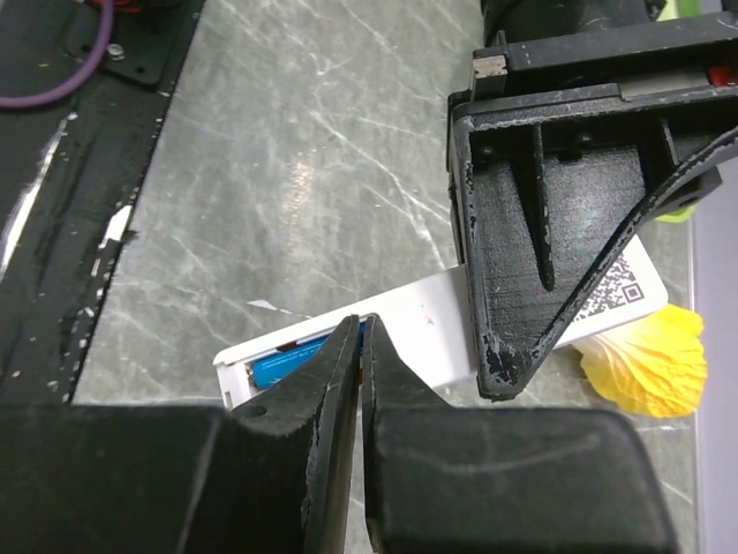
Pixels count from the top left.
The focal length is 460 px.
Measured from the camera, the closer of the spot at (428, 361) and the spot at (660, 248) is the spot at (428, 361).
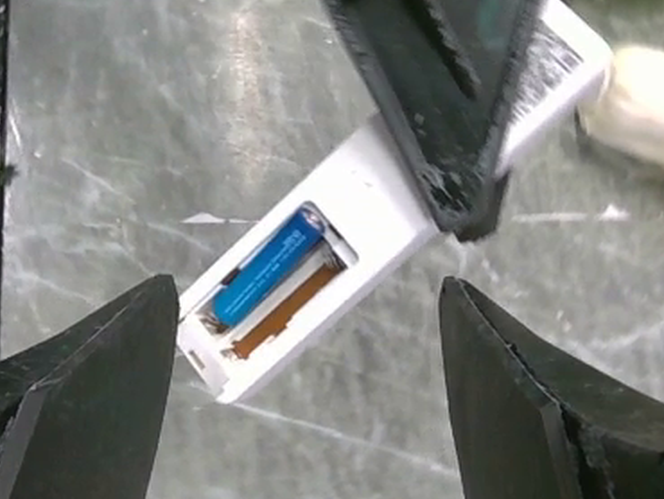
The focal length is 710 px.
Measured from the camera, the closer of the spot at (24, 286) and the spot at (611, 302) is the spot at (24, 286).
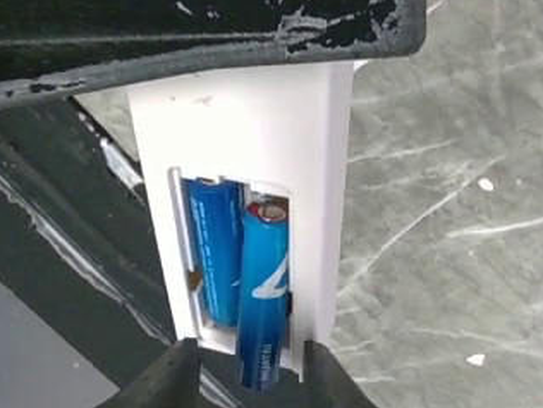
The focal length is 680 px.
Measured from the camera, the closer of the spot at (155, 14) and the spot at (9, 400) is the spot at (155, 14).
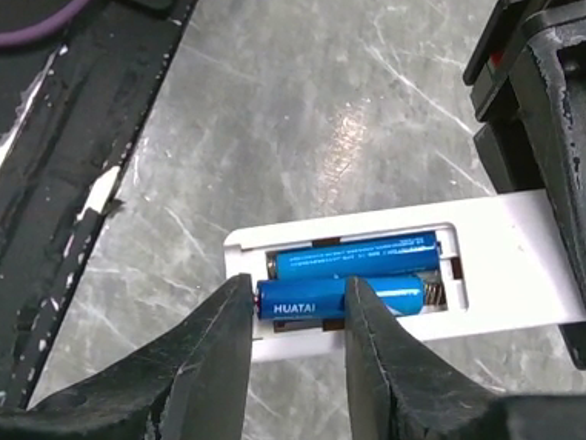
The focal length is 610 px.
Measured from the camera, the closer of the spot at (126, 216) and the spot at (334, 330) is the spot at (334, 330).
